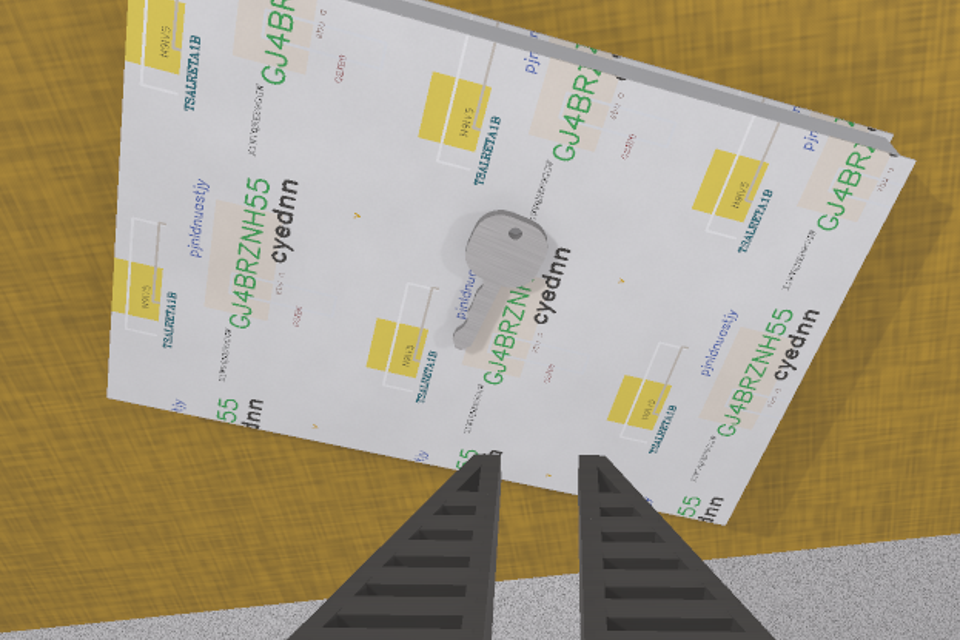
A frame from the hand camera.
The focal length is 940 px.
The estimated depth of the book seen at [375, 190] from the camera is 27.5 cm.
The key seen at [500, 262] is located 12.2 cm from the end effector's fingertips.
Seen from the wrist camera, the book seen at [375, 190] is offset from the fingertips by 5.0 cm to the left.
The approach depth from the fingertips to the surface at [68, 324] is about 13.7 cm.
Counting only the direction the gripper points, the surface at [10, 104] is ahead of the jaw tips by 14.1 cm.
